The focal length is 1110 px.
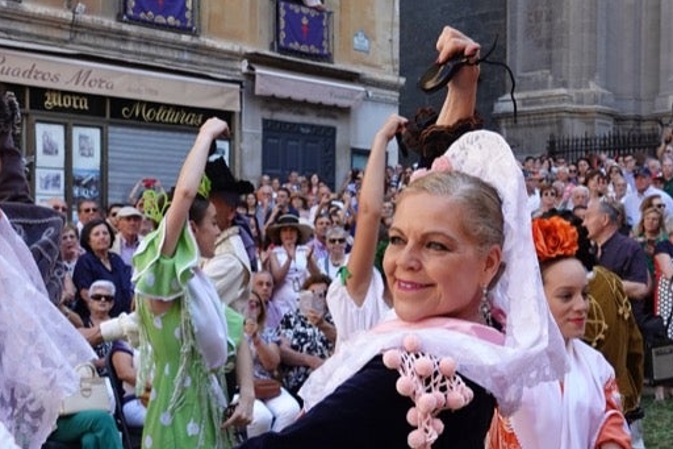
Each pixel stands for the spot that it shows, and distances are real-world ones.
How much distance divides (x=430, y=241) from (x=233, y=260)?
324 cm

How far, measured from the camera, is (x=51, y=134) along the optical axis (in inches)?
693

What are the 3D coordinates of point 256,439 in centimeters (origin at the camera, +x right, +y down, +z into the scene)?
(-16, 42, 216)

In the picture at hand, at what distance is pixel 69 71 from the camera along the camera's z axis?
17.4 meters

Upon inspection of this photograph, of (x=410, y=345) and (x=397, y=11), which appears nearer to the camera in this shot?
(x=410, y=345)

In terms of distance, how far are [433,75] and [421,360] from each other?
48.6 inches

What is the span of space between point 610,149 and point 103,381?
15.6 m

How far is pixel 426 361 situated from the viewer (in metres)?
2.19

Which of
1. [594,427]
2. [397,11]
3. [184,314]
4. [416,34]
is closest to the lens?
[594,427]

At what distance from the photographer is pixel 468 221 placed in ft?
7.96

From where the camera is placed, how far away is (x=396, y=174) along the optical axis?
17553 mm

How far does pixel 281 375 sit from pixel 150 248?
13.2 feet

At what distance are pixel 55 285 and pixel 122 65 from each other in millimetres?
15159

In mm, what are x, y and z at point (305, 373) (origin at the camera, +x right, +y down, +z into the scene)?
(-226, 1096, 8119)

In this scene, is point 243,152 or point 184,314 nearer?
point 184,314

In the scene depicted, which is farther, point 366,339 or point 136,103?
point 136,103

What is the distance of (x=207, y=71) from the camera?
19.4 meters

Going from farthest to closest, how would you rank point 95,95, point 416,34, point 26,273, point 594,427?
point 416,34, point 95,95, point 594,427, point 26,273

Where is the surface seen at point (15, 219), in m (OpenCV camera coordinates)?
(-0.85, -0.01, 2.96)

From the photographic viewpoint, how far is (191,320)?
14.7 ft

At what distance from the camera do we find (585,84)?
22908mm

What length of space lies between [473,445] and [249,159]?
1790 cm

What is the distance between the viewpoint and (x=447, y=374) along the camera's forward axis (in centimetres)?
220
